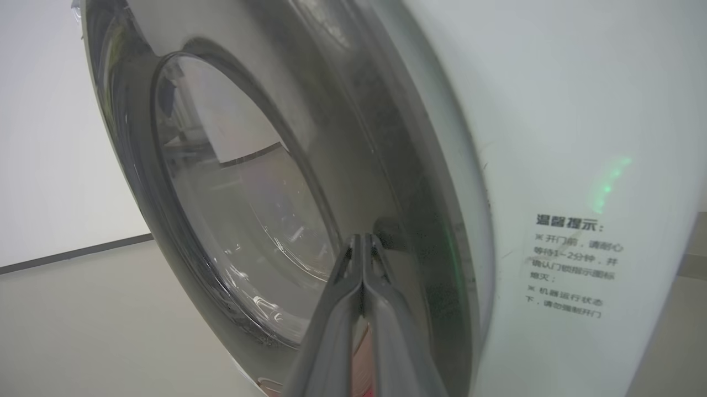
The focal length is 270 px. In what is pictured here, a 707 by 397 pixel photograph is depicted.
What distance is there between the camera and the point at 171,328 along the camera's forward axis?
2.476 feet

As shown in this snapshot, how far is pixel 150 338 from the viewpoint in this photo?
2.357 ft

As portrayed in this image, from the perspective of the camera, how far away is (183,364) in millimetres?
649

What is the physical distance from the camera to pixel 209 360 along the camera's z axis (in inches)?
25.21
